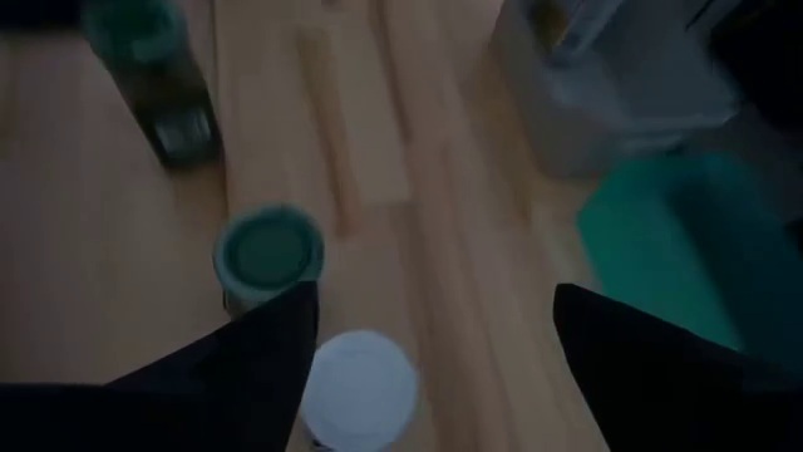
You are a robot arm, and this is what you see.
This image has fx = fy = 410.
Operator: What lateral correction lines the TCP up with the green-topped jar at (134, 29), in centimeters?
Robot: 14.4 to the left
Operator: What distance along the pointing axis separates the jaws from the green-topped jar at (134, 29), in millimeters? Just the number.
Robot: 126
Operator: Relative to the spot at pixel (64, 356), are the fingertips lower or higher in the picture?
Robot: higher
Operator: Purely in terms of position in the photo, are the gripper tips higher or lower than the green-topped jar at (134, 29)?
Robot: lower
